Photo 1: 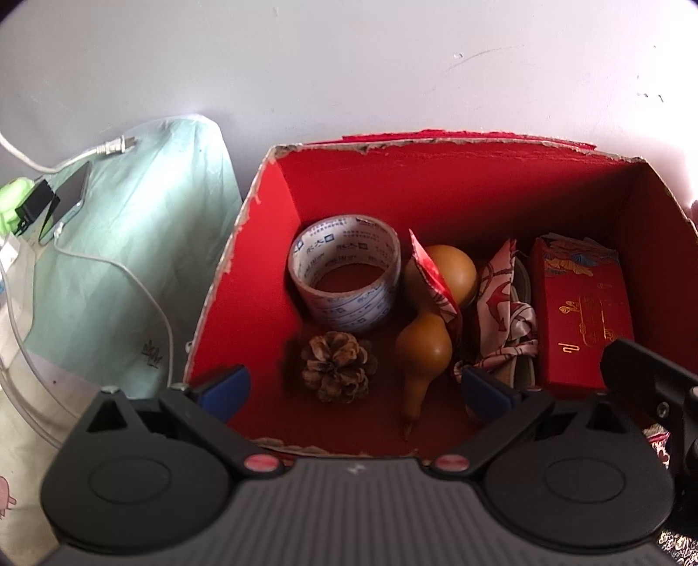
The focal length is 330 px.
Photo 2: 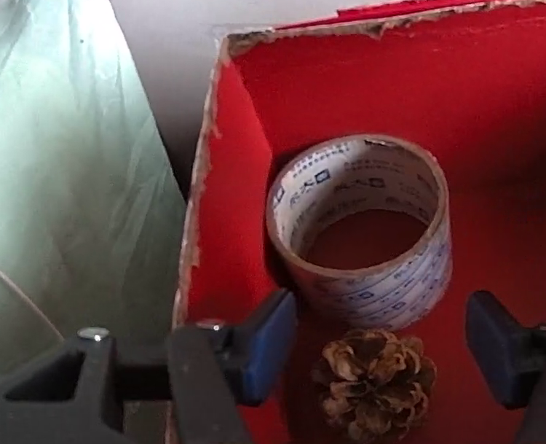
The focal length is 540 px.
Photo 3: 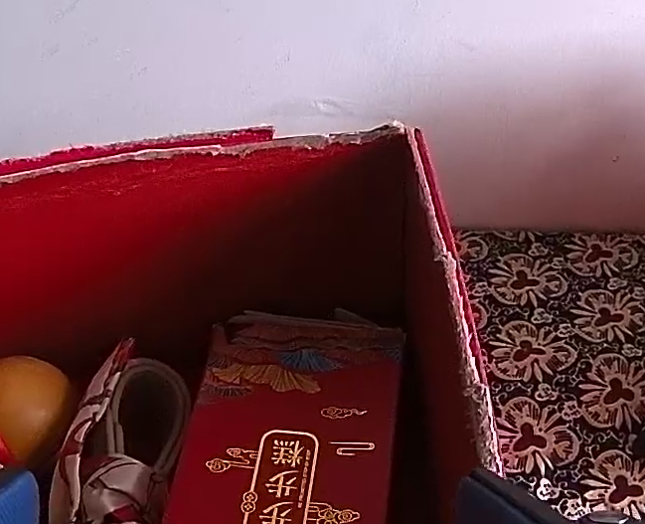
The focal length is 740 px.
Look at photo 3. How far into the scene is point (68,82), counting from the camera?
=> Somewhere near 0.378 metres.
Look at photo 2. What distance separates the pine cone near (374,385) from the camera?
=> 0.214 metres from the camera.
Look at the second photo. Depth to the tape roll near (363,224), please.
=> The camera is 0.302 metres from the tape roll near (363,224).
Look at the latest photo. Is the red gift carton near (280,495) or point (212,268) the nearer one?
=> The red gift carton near (280,495) is closer.
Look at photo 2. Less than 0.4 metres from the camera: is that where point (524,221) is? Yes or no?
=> Yes.
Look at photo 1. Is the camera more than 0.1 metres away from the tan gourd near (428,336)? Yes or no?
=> Yes.
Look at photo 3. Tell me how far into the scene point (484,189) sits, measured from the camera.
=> Estimated at 0.415 metres.
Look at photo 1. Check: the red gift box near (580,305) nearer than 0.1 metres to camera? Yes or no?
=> No.
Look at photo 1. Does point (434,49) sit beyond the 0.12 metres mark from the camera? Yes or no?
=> Yes.
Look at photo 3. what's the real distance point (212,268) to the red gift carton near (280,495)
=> I get 0.101 metres.
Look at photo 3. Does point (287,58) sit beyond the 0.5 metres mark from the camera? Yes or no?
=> No.
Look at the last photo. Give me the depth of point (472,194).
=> I'd estimate 0.418 metres.
